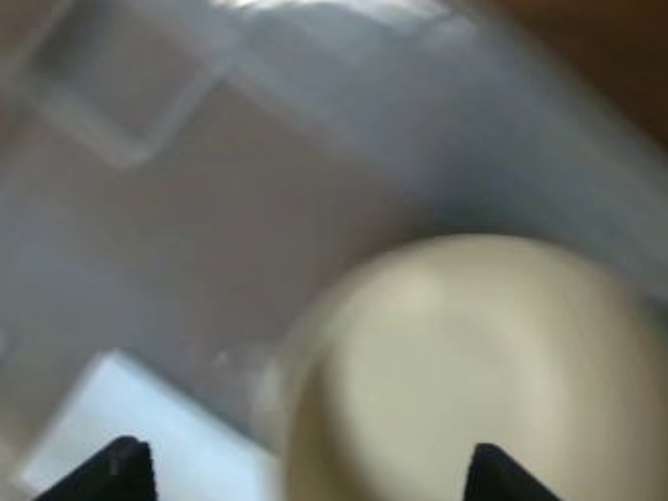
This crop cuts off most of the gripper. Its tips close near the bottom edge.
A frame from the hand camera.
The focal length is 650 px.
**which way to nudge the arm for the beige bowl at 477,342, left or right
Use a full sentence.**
To bring the tool in line with the beige bowl at 477,342, nudge it right.

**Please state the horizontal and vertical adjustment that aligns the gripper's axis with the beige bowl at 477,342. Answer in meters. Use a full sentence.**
To center the beige bowl at 477,342 on the tool axis, the gripper moves 0.084 m right and 0.096 m down.

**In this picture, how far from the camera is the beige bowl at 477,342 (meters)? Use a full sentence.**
Relative to the camera, the beige bowl at 477,342 sits at a depth of 0.312 m.

